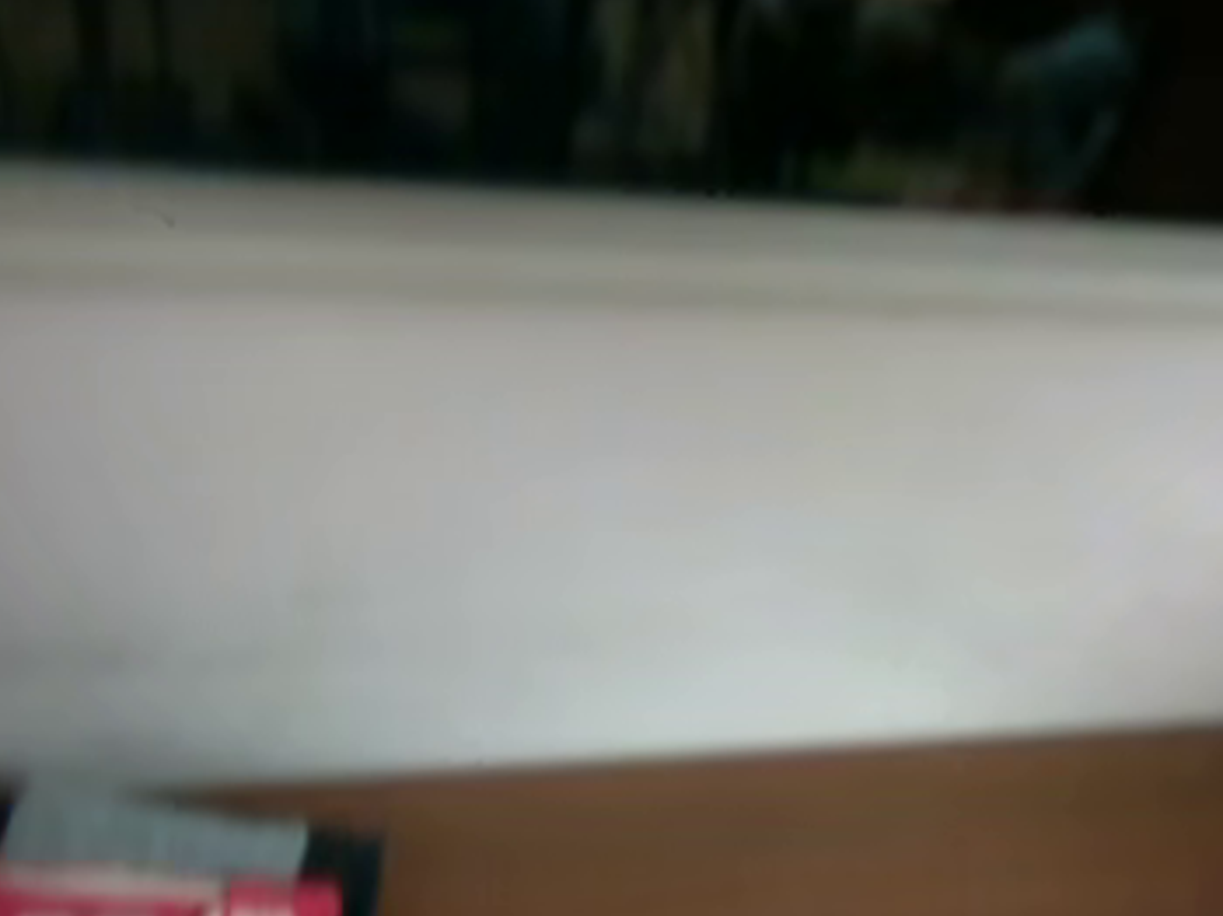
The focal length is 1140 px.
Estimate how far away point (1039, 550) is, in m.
0.716
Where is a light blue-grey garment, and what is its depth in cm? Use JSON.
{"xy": [82, 823], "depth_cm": 59.5}
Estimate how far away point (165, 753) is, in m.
0.706
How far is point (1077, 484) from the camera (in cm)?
67.8
